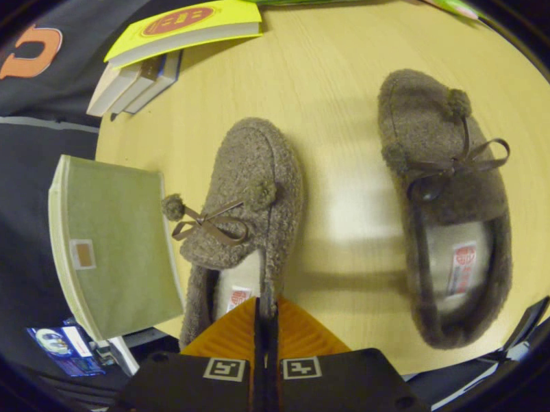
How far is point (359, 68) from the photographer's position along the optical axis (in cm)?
19.7

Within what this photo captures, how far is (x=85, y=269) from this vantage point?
186 millimetres

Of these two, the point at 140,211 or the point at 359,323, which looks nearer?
the point at 359,323

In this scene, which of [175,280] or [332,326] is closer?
[332,326]

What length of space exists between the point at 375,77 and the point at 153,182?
347 millimetres

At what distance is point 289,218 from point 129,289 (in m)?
0.253

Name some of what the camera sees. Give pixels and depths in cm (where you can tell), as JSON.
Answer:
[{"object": "worktop", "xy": [338, 48]}, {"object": "green storage box", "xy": [112, 239], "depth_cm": 23.2}]

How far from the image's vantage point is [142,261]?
26.6cm

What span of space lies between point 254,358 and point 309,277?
0.479ft

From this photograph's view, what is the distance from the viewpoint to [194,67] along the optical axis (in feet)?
1.102

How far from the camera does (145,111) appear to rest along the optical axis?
0.405 metres

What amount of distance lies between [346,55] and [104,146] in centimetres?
69.4

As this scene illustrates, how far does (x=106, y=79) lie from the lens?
0.912 feet

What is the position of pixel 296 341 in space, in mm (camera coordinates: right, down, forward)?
(11, 72, 86)

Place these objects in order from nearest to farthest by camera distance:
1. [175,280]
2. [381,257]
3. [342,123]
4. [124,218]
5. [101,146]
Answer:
1. [381,257]
2. [342,123]
3. [124,218]
4. [175,280]
5. [101,146]

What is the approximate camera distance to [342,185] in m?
0.204

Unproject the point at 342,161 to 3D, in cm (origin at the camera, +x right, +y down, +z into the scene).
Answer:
(6.5, -4.9, 20.5)

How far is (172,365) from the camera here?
0.055 metres
